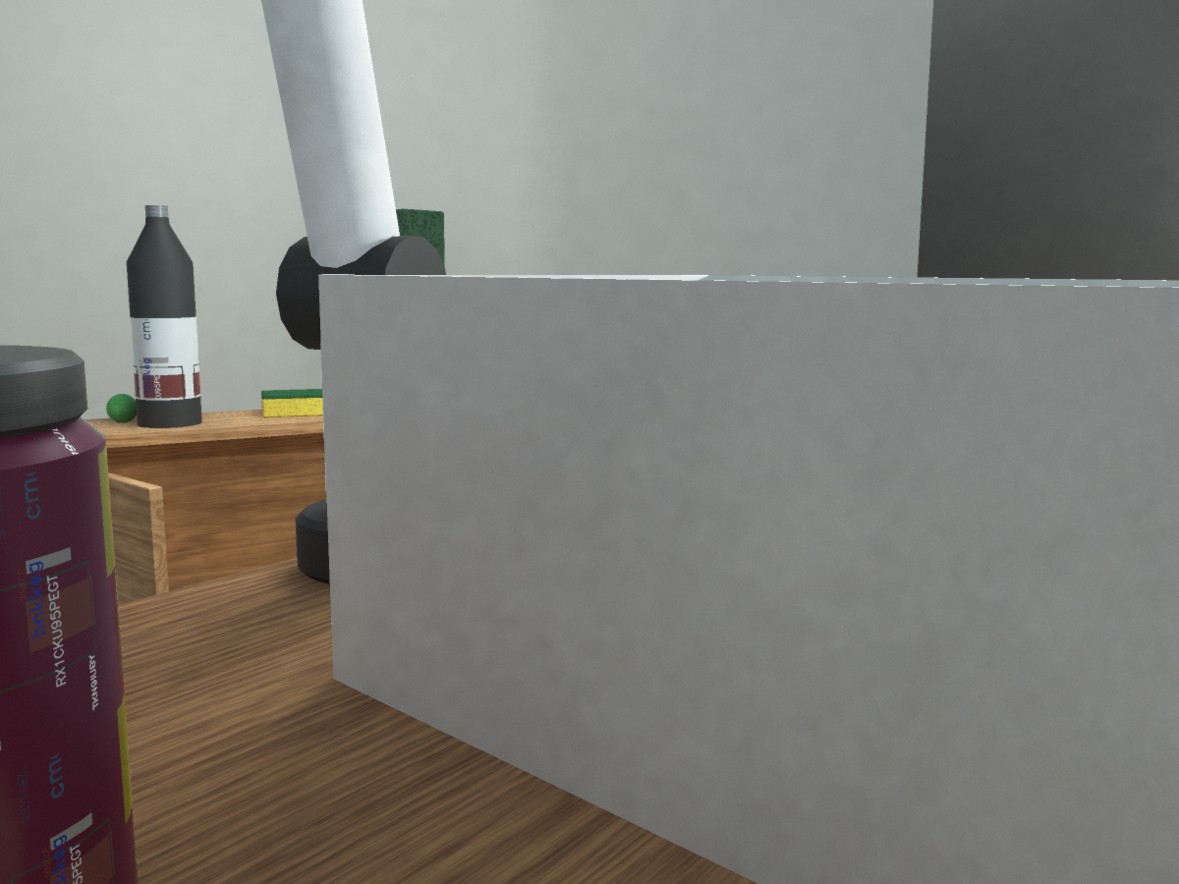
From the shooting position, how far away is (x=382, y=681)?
410 millimetres

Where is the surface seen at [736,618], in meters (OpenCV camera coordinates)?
(0.041, 0.049, 0.286)

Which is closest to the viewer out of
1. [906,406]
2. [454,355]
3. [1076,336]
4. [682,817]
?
[1076,336]

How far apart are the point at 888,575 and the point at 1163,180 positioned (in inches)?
48.32

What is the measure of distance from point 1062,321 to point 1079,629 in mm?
67

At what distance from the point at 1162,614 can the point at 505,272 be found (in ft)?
9.600

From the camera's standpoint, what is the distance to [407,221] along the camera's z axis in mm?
2618

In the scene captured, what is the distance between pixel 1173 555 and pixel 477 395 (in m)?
0.215

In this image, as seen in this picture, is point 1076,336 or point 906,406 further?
point 906,406

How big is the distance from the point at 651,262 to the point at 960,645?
3135 mm

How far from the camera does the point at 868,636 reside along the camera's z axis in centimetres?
25.8

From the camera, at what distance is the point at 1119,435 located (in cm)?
21.3

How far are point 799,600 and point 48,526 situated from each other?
0.179 m

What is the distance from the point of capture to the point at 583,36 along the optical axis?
3073 mm

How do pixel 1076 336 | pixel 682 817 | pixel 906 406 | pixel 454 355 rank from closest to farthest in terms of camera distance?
pixel 1076 336, pixel 906 406, pixel 682 817, pixel 454 355

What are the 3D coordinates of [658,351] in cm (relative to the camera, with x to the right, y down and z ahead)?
(2.0, -2.6, 29.3)

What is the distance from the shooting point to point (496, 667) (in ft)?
1.181

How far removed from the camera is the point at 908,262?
387.5cm

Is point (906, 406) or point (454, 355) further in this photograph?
point (454, 355)

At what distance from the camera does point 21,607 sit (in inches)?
8.06

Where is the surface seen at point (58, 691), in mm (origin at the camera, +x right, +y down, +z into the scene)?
(-111, 52, 214)

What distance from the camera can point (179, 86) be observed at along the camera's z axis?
255.1 cm
